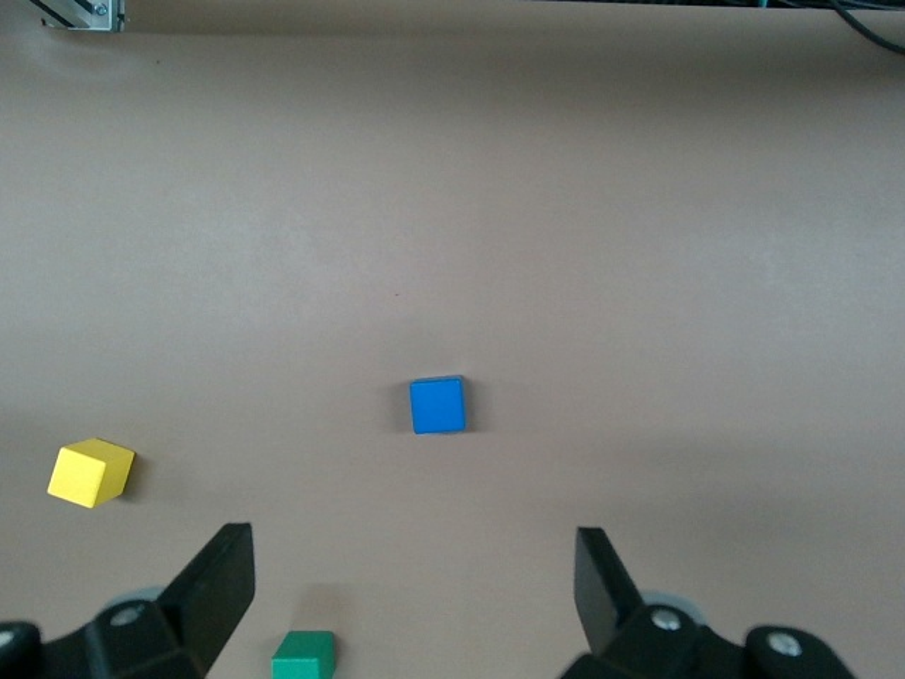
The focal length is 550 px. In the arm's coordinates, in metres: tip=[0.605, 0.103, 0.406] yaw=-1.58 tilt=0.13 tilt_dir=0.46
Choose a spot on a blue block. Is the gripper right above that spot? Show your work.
Blue block: pixel (436, 405)
Spot straight below the gripper: (463, 403)
Gap right in the picture: about -0.026 m
Gap up in the picture: about -0.001 m
Picture right, in the arm's axes = (cos(yaw), sin(yaw)) = (cos(-1.58), sin(-1.58)) = (-0.009, -1.000)
Picture up, in the arm's axes = (-sin(yaw), cos(yaw)) = (1.000, -0.009)
Move = gap right * picture right + gap up * picture up = -0.026 * (-0.009, -1.000) + (-0.001) * (1.000, -0.009) = (-0.001, 0.026) m
Goal = tip + move = (0.605, 0.103) + (-0.001, 0.026) = (0.604, 0.129) m
Length of the move = sqrt((-0.001)^2 + 0.026^2) = 0.026 m
Lined up (within 0.02 m)? 0.026 >= 0.02, so no
